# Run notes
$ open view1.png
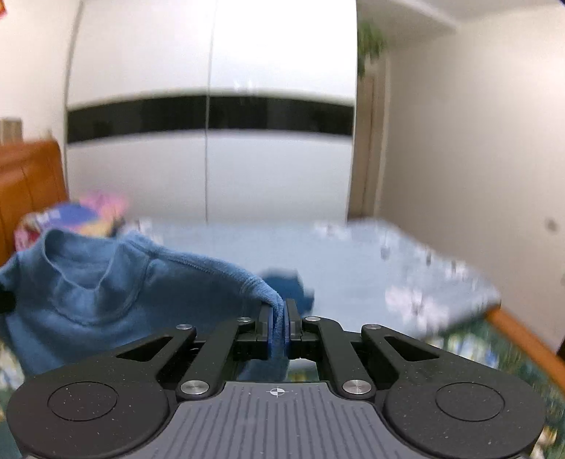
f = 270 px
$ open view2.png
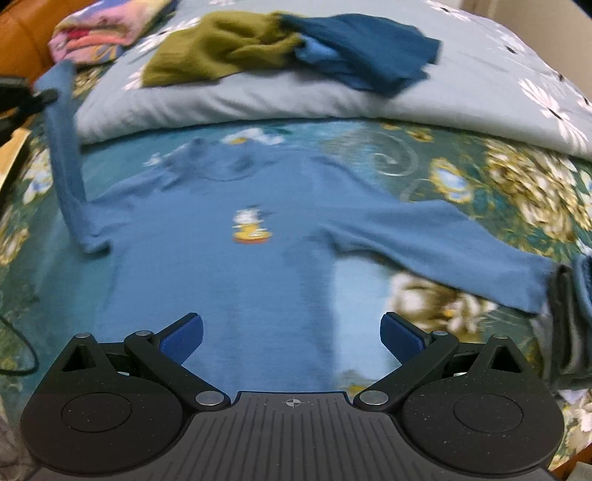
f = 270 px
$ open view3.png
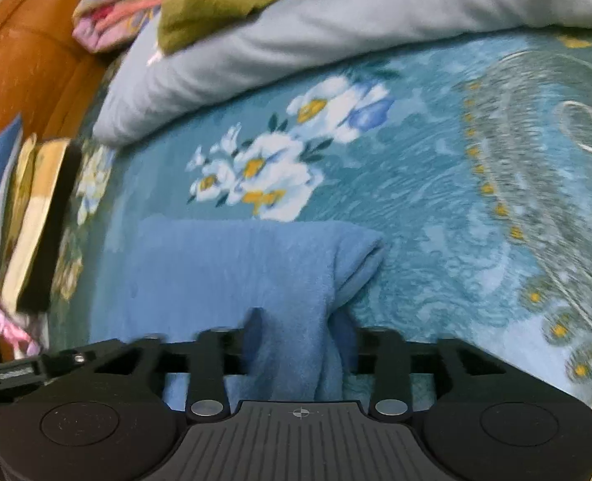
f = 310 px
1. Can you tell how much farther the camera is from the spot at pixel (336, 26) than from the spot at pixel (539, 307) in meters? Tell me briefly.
Something like 0.10 m.
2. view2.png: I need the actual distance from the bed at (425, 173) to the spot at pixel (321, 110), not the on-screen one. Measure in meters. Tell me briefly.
Close to 0.19 m.
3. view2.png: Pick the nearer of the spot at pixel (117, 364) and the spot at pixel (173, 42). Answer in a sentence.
The closer one is the spot at pixel (117, 364).
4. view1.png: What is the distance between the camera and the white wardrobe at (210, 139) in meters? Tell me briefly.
Roughly 1.70 m from the viewpoint.
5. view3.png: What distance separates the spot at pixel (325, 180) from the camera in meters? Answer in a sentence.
I'd estimate 0.24 m.
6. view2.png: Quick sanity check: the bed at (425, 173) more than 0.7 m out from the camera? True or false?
False
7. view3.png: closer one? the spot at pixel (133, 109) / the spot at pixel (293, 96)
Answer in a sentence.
The spot at pixel (293, 96) is the nearer one.
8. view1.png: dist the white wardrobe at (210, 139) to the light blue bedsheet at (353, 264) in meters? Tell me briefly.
Somewhere around 1.22 m.
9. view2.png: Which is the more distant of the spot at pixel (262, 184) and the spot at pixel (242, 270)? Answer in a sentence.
The farther one is the spot at pixel (262, 184).
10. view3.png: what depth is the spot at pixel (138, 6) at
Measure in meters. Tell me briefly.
0.65 m, roughly.
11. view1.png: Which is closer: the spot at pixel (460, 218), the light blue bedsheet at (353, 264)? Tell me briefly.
Should be the light blue bedsheet at (353, 264).
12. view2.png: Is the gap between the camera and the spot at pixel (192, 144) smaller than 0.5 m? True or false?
True
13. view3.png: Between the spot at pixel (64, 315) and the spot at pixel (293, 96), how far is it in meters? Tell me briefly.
Roughly 0.59 m in a straight line.
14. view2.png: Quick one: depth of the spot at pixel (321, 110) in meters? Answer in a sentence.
It's roughly 0.40 m from the lens.
